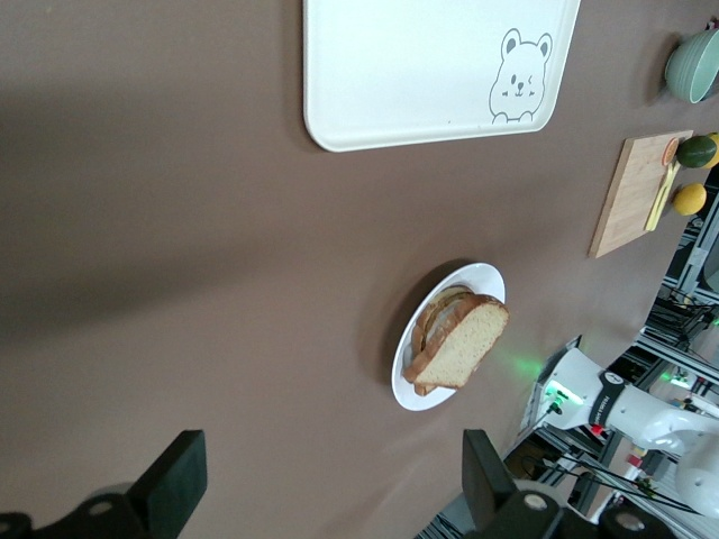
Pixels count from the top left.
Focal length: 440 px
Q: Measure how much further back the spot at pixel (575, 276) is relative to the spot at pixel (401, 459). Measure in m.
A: Roughly 0.184 metres.
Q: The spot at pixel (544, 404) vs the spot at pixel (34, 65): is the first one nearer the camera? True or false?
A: False.
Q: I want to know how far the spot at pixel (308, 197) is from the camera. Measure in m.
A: Roughly 0.391 metres.
